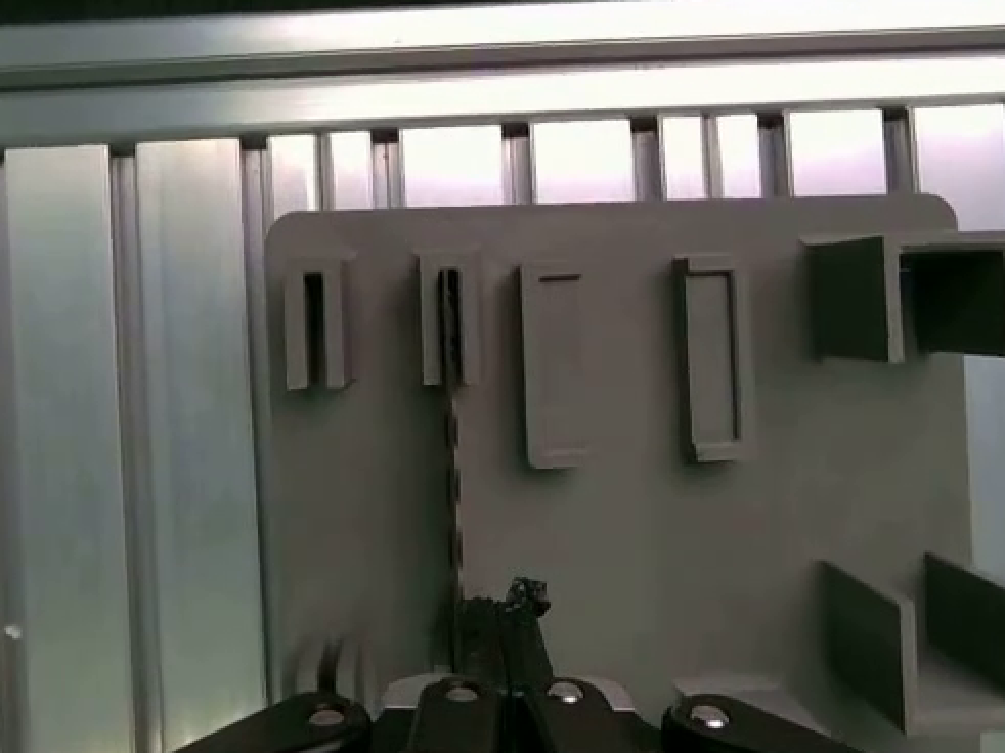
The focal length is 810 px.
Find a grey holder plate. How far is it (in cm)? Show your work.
Position in the image: (672, 461)
Edge pixels: (263, 496), (967, 478)
Size in the image = sqrt((967 - 263)^2 + (496 - 478)^2) = 704 px
True size ≈ 21.1 cm
Distance from the camera = focal length * true size / size in the image = 810 * 21.1 / 704 = 24.3 cm
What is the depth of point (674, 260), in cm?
24.0
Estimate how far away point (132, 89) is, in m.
0.243
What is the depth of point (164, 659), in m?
0.240
